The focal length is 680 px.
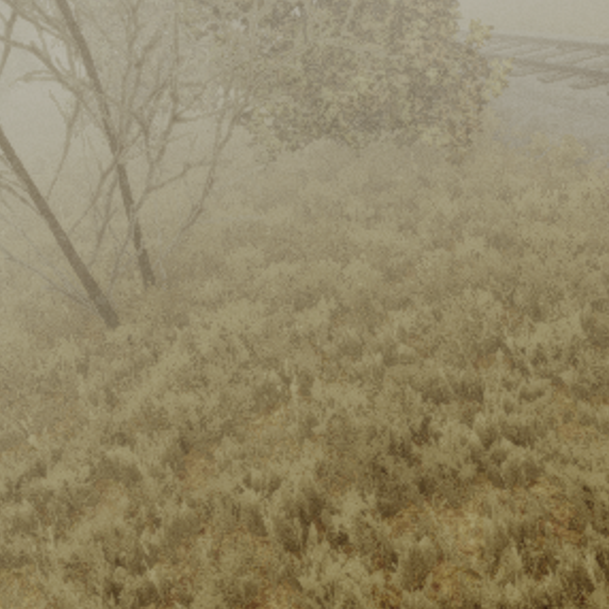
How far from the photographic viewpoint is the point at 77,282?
28.1 feet

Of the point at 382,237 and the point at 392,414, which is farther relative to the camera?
the point at 382,237

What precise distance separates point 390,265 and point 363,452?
3308 mm

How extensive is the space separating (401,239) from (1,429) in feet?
16.2

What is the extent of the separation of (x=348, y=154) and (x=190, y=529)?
7.96m

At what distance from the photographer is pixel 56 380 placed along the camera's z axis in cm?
751

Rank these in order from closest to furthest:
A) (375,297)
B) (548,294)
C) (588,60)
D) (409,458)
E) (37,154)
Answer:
1. (409,458)
2. (548,294)
3. (375,297)
4. (588,60)
5. (37,154)

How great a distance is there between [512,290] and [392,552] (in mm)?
2920

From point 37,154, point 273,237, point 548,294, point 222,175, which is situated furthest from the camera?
point 37,154

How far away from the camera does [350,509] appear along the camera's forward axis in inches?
190

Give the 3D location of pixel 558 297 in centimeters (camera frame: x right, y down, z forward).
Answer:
(236, -12, 650)

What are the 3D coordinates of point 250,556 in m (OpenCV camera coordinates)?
(-0.36, 1.59, 4.96)

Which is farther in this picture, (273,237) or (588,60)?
(588,60)

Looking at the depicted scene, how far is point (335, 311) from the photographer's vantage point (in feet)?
25.1

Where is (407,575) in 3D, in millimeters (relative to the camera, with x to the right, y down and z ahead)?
(633, 1604, 4705)

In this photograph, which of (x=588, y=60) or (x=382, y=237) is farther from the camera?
(x=588, y=60)

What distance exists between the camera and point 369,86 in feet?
28.5

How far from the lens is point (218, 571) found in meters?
4.89

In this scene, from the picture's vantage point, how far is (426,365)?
610 centimetres

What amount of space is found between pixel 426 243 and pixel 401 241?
315 mm

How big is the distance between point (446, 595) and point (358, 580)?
59 centimetres

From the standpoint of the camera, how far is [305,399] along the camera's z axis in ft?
21.6

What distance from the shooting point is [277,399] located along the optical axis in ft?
21.7
